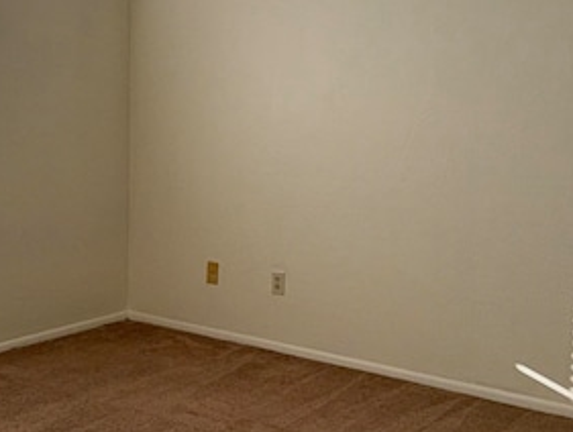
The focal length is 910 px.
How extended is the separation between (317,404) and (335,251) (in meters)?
0.75

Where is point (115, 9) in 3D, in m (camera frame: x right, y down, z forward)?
(-0.84, -1.02, 4.43)

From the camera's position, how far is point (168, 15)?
173 inches

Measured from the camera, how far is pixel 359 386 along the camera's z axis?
12.4ft

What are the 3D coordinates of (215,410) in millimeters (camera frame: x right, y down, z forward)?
(-268, 727, 3395)

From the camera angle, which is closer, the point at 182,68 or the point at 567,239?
the point at 567,239

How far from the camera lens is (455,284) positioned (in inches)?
147

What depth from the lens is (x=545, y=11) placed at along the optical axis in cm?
346

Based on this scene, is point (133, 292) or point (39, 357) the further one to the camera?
point (133, 292)

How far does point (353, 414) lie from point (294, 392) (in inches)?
12.2

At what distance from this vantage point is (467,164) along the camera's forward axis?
3.67 metres

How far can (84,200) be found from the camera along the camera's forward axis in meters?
4.37

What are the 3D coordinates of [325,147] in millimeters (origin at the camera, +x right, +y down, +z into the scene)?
(159, -294, 3991)

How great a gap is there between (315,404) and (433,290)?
2.26ft

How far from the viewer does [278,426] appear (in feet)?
10.7

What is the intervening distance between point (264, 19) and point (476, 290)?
1.49m

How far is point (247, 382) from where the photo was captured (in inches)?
148

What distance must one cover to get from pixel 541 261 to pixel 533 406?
550 millimetres

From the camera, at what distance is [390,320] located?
391 centimetres

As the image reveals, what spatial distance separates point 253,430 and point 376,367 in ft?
2.93
